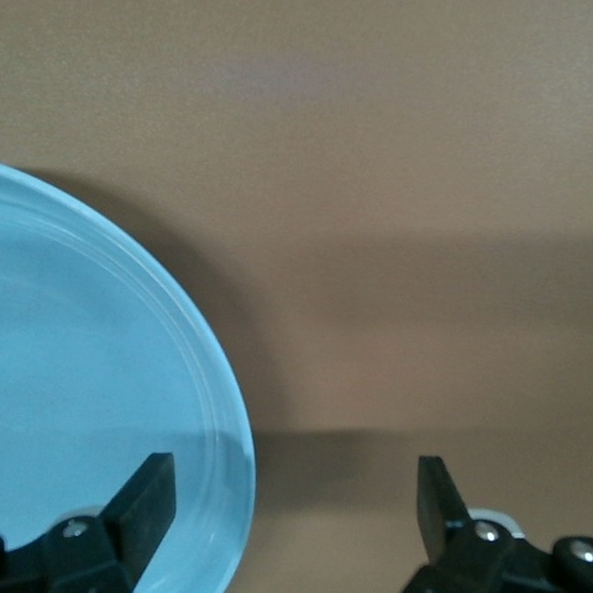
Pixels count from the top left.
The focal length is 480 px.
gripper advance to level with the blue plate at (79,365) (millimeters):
6
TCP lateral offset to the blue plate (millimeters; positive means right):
-77
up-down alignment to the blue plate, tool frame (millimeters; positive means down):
-36
